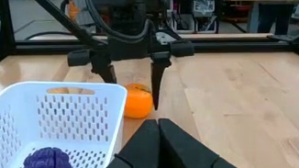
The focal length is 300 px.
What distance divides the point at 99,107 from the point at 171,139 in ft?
0.938

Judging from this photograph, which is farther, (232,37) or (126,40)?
(232,37)

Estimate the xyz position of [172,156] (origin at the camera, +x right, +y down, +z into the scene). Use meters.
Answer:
(0.006, 0.019, 0.079)

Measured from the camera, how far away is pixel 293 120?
44.7 centimetres

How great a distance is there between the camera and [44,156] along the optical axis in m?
0.287

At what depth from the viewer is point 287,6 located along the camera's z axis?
2.530 metres

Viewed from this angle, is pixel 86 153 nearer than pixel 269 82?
Yes

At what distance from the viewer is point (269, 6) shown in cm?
250.7

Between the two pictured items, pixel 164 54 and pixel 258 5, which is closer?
pixel 164 54

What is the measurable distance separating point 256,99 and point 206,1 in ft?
5.912

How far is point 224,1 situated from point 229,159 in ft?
7.067

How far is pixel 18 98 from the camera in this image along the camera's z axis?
0.355 metres

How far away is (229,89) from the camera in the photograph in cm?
54.5

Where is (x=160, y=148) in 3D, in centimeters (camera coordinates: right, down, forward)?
(0.3, 1.8, 8.3)

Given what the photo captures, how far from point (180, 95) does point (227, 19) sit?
130.00 inches

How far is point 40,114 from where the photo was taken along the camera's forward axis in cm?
37.0

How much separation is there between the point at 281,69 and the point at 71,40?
0.514m

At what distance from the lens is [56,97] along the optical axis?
36.0 cm

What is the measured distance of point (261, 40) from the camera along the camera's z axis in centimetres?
78.9

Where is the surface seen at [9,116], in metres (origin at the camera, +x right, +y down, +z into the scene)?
(-0.169, 0.040, 0.342)

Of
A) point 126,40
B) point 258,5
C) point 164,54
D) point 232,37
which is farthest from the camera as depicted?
point 258,5

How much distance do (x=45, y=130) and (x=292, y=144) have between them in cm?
32.1

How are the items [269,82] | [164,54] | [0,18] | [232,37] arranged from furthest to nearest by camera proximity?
[232,37] → [0,18] → [269,82] → [164,54]
